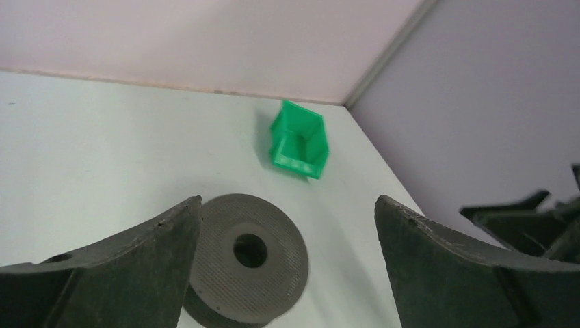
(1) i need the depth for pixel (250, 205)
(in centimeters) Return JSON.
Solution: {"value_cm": 48.6}
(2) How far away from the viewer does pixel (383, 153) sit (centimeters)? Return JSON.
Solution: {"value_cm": 101.0}
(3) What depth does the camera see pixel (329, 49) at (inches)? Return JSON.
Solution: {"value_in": 33.4}
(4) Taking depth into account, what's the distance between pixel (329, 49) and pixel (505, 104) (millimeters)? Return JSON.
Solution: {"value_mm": 484}
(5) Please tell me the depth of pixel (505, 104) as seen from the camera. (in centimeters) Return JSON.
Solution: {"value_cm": 74.3}
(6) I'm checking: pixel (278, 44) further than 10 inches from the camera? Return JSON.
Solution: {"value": true}
